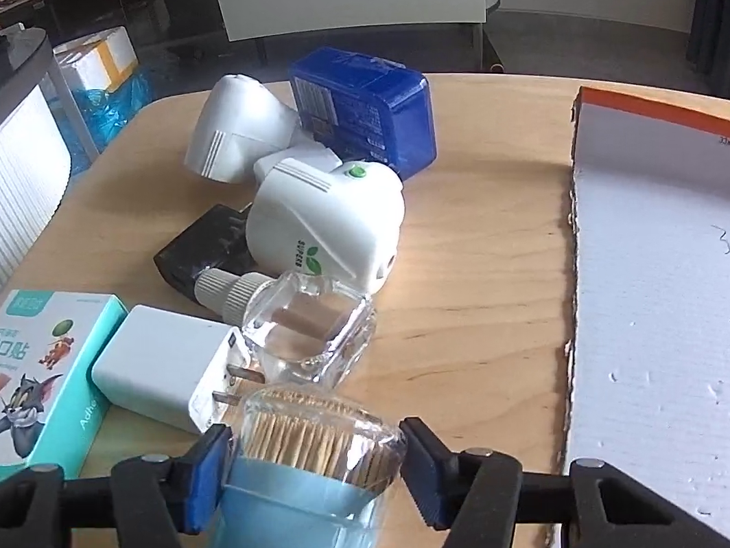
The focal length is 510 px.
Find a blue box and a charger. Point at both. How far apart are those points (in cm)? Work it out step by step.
Blue box: pixel (368, 106), depth ~ 24.0 cm
Charger: pixel (165, 367), depth ~ 18.3 cm
Difference across the image ~ 14.7 cm
Depth difference = 24.0 - 18.3 = 5.7 cm
Distance = sqrt(difference across the image**2 + depth difference**2) = sqrt(14.7**2 + 5.7**2) = 15.8 cm
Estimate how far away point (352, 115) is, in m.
0.257
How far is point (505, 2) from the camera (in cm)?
125.8
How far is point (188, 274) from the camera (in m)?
0.222
